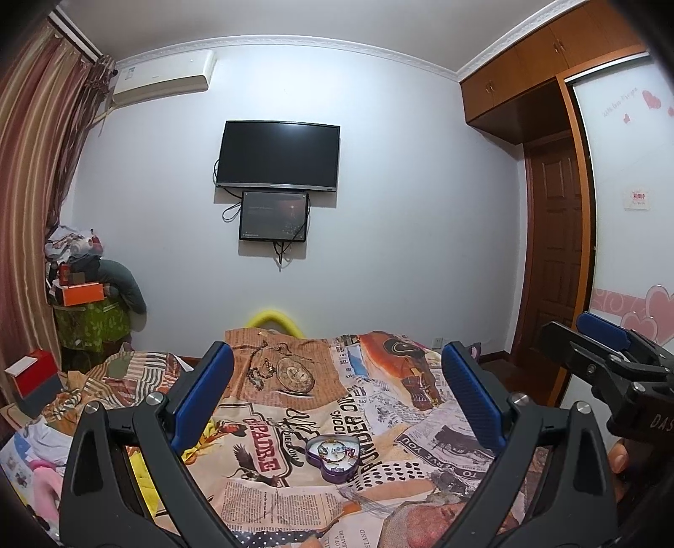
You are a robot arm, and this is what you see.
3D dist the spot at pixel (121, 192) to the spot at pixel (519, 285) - 3.27 metres
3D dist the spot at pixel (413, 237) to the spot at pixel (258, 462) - 1.61 metres
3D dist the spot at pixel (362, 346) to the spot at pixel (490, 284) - 1.51 metres
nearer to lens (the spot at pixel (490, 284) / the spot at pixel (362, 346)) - The spot at pixel (362, 346)
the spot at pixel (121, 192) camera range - 1.26 metres
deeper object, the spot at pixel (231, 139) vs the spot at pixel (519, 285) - The spot at pixel (519, 285)
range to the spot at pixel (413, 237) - 1.70 metres
